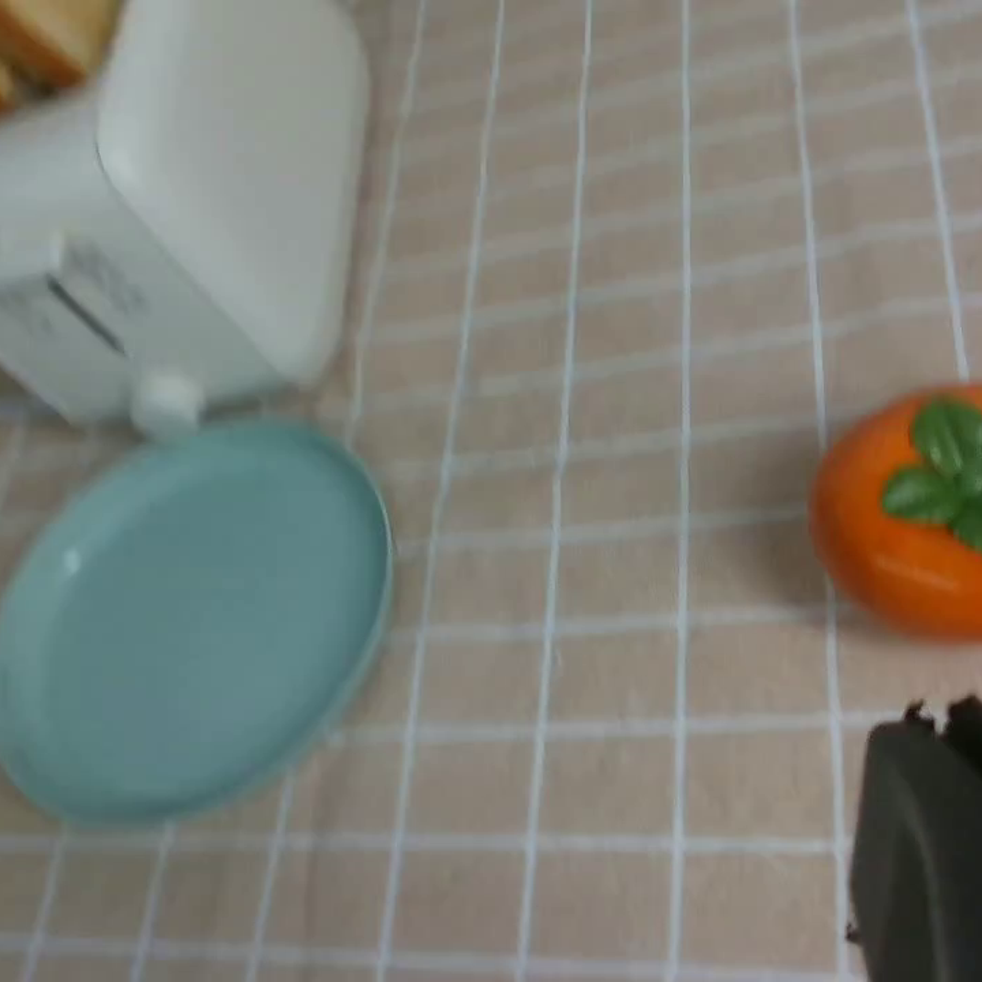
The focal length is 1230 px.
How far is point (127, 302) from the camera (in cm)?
47.7
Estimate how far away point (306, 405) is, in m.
0.551
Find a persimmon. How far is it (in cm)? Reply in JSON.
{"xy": [975, 510], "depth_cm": 34.4}
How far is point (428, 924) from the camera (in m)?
0.407
